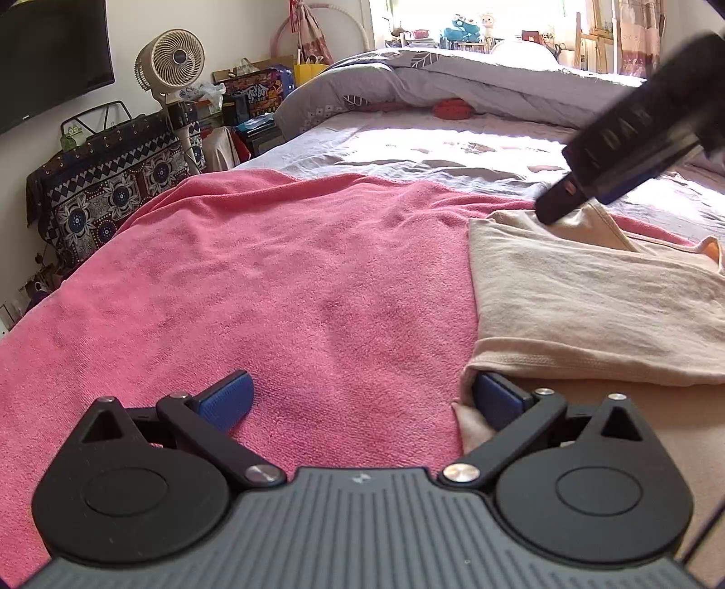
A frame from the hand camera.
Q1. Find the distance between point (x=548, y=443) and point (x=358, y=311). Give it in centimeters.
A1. roughly 12.8cm

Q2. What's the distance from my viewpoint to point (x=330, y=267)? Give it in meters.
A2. roughly 0.228m

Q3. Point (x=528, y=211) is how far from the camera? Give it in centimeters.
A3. roughly 26.0cm

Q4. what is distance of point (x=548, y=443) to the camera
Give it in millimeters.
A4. roughly 75mm

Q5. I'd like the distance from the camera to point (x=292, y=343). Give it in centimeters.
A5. roughly 17.0cm

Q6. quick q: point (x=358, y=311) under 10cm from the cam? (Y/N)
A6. N

